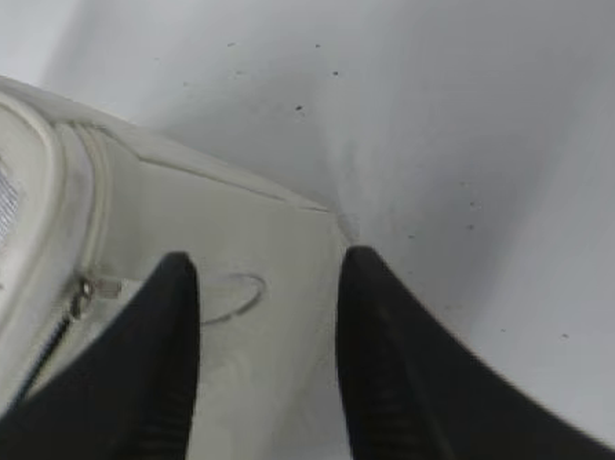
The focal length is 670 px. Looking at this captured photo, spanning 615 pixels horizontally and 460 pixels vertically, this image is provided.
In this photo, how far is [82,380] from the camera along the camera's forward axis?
3.17 inches

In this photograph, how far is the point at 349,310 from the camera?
108mm

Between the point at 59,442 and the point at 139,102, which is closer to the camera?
the point at 59,442

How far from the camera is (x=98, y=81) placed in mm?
358

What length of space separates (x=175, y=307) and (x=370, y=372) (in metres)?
0.029

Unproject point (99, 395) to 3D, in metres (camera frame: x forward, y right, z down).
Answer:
(0.077, -0.023, 0.019)

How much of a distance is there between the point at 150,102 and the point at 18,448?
0.281 meters

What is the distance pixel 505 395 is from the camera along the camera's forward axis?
7.9cm

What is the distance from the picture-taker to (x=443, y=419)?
7.3 cm

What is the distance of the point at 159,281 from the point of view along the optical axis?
10.5cm

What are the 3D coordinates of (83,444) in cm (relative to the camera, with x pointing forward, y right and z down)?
(6.8, -2.2, 2.1)

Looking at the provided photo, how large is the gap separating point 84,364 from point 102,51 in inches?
12.31

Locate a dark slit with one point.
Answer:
[40, 362]

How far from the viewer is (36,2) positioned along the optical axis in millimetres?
406

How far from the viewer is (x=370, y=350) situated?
0.095 metres

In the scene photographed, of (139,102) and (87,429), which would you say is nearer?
(87,429)

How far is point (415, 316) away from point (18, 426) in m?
0.052
